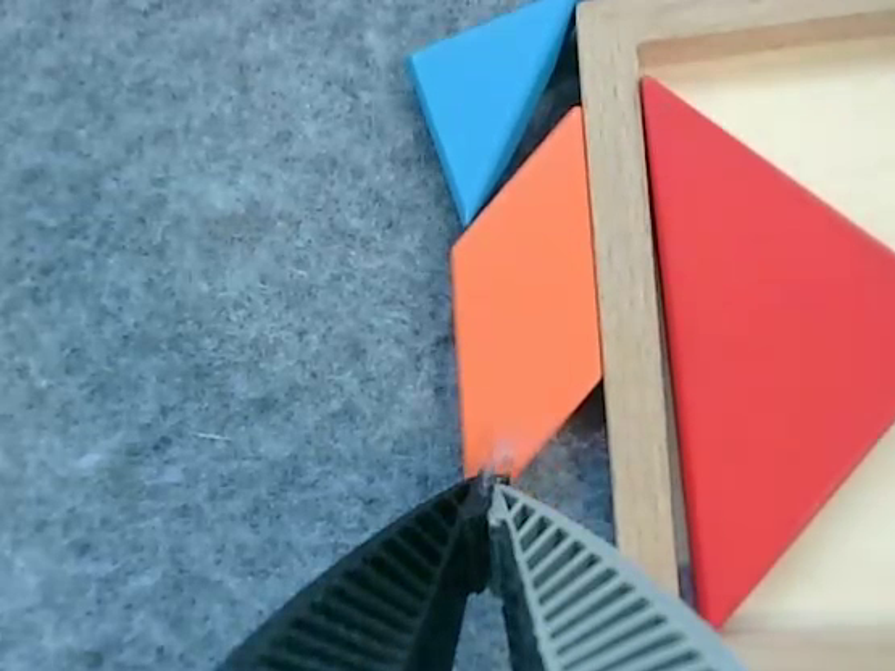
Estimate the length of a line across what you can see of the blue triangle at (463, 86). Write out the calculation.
Actual size: about 2.4 cm
Opposite edges: (408, 60), (529, 117)
Apparent size = sqrt((529 - 408)^2 + (117 - 60)^2) = 134 px
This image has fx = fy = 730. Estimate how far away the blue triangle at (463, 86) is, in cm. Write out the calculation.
Distance from the camera = focal length * actual size / apparent size = 730 * 2.4 / 134 = 13.1 cm
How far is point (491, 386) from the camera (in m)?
0.123
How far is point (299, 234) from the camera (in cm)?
13.8
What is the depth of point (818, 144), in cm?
12.6
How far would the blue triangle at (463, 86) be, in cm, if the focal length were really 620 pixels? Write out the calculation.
Distance from the camera = focal length * actual size / apparent size = 620 * 2.4 / 134 = 11.1 cm
